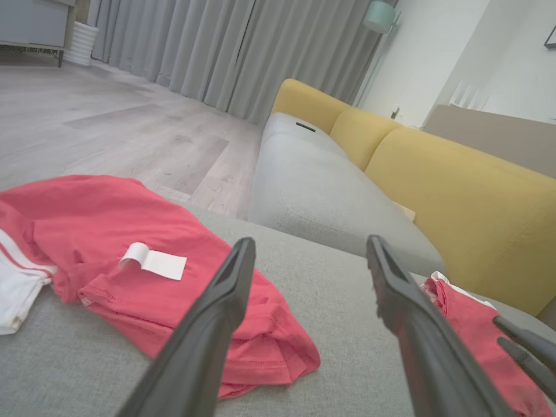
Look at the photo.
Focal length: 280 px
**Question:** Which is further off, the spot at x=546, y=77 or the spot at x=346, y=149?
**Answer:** For the spot at x=546, y=77 versus the spot at x=346, y=149, the deeper object is the spot at x=346, y=149.

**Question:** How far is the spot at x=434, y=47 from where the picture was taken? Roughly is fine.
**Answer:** The spot at x=434, y=47 is at a depth of 2.1 m.

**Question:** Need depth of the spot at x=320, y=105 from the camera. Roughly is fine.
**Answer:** The spot at x=320, y=105 lies at roughly 2.8 m from the camera.

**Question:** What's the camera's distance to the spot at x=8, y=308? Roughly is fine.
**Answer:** The z-distance from the camera to the spot at x=8, y=308 is 0.2 m.

